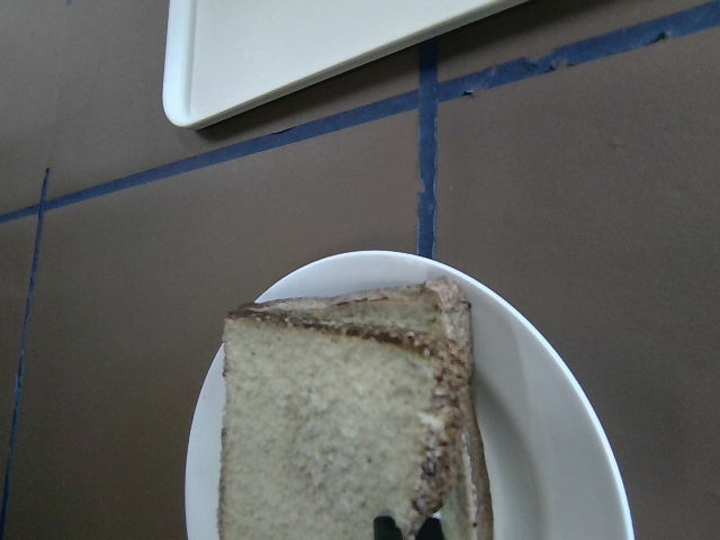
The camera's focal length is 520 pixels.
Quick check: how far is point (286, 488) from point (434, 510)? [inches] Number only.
2.0
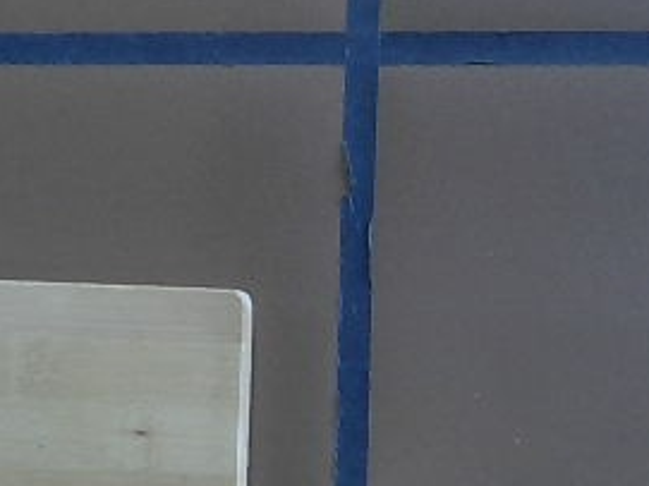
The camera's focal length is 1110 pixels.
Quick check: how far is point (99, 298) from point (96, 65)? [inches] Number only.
2.9
